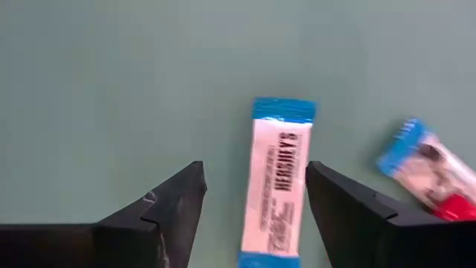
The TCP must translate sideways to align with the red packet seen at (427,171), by 3.6 inches to the right.
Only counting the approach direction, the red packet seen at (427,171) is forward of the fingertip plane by 0.7 inches.
